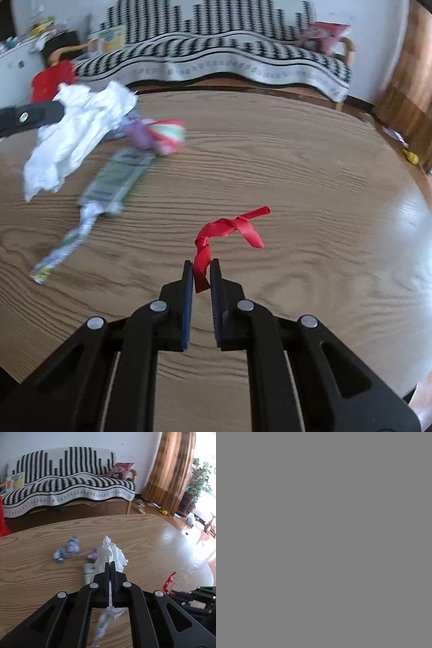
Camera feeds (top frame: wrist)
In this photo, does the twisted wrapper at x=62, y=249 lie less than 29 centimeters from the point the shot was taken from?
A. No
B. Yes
B.
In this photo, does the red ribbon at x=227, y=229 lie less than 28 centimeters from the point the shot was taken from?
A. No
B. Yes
B.
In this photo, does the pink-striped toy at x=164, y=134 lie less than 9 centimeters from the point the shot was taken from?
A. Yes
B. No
B.
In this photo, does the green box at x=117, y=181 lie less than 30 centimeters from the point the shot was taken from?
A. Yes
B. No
A.
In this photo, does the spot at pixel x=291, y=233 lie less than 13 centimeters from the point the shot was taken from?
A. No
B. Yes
A.
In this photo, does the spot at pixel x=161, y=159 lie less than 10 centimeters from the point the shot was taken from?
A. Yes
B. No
B.
